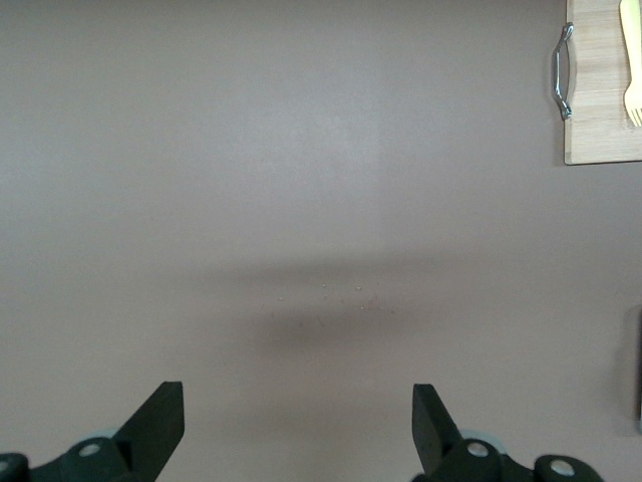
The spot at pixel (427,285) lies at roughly 0.553 m from the camera.
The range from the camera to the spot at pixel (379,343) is 0.566 m.
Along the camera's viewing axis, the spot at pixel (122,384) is 0.579 m out.
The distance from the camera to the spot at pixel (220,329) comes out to 0.565 m.
